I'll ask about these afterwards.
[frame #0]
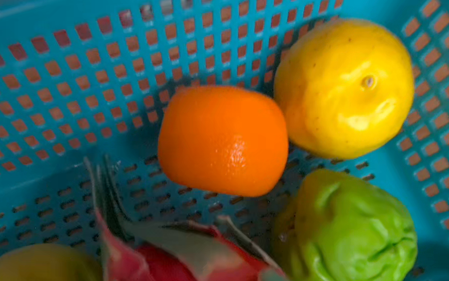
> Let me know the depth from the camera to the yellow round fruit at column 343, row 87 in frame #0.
182 millimeters.
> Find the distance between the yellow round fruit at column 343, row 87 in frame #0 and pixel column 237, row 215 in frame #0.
98 millimeters.
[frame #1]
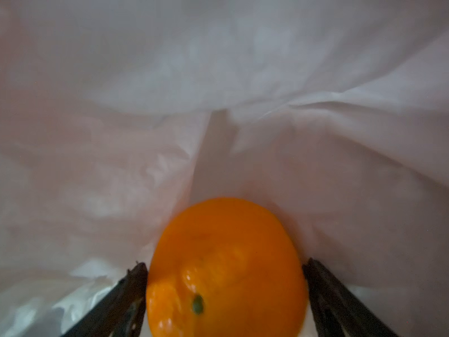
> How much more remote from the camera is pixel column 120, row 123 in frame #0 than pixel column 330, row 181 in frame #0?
42 millimeters.
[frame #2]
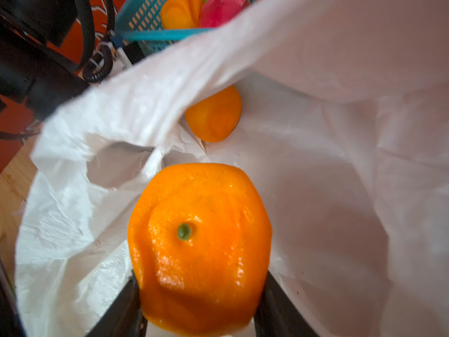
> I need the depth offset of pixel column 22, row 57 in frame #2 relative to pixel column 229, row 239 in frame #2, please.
71 millimeters.
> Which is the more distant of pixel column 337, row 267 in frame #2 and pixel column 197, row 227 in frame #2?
Pixel column 337, row 267 in frame #2.
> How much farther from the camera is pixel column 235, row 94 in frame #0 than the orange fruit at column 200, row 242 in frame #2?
100 millimeters.
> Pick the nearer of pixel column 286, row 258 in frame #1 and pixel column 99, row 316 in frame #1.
Pixel column 99, row 316 in frame #1.
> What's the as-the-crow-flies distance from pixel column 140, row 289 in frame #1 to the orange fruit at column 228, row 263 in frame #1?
42 millimeters.
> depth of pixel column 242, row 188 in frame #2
83 millimeters.
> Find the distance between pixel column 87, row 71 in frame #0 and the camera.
182 millimeters.
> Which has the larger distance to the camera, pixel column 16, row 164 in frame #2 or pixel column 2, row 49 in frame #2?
Pixel column 16, row 164 in frame #2.
